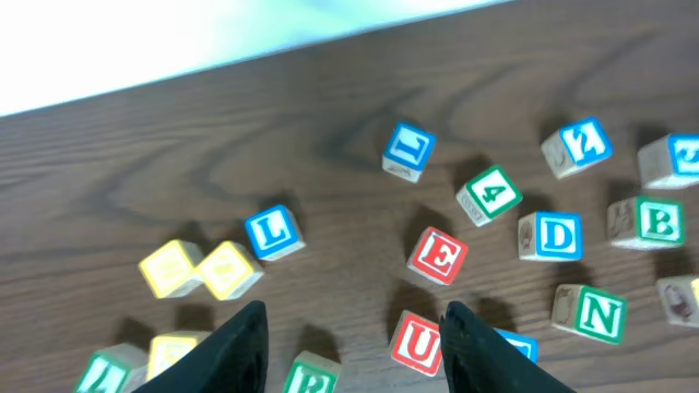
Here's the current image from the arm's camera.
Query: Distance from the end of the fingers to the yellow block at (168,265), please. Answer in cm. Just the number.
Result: 19.6
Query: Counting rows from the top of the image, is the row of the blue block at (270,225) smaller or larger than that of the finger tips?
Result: smaller
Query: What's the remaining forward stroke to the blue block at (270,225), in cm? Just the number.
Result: 14.3
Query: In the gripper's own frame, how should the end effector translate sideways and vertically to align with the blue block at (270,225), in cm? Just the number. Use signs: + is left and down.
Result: (5.7, 5.5)
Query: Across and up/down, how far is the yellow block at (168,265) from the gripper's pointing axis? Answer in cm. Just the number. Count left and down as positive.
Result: (12.7, 7.9)
